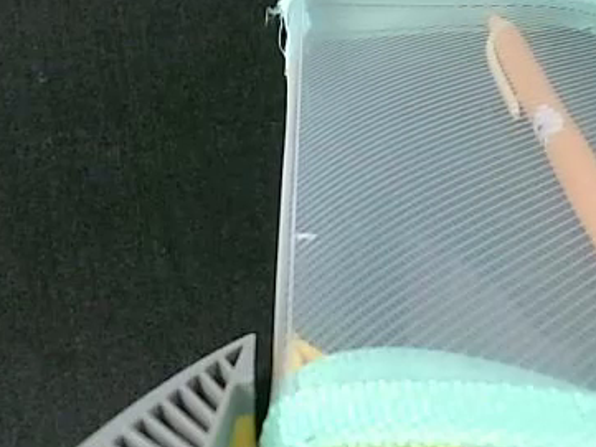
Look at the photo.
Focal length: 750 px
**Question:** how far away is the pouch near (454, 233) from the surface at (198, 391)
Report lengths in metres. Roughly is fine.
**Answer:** 0.09 metres.

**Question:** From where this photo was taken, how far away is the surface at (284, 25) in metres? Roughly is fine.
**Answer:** 0.26 metres.

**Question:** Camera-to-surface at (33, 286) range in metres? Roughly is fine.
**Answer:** 0.28 metres.

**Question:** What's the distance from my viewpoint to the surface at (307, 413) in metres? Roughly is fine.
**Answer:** 0.11 metres.

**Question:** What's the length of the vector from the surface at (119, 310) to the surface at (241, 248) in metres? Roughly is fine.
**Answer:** 0.05 metres.

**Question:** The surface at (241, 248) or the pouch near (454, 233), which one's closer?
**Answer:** The pouch near (454, 233).

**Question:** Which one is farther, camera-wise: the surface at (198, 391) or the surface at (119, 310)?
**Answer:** The surface at (119, 310).

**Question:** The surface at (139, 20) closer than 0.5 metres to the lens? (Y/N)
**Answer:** Y.

